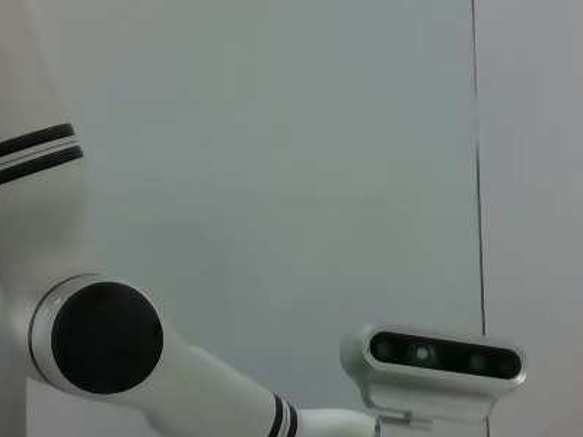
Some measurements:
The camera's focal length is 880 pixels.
Which is nearer to us in this shot, the point at column 37, row 82 or the point at column 573, row 111? Answer: The point at column 37, row 82
Straight-line distance, the point at column 487, row 198 to the point at column 37, row 82? Answer: Approximately 0.427 meters
Between the point at column 573, row 111 and the point at column 368, row 195, what's the distance? Answer: Approximately 0.199 meters
Guess how far the point at column 368, row 195 is from the lens. Answer: Approximately 0.788 meters
What depth would a depth sensor at the camera report for the point at column 566, row 424? Answer: Approximately 0.760 meters
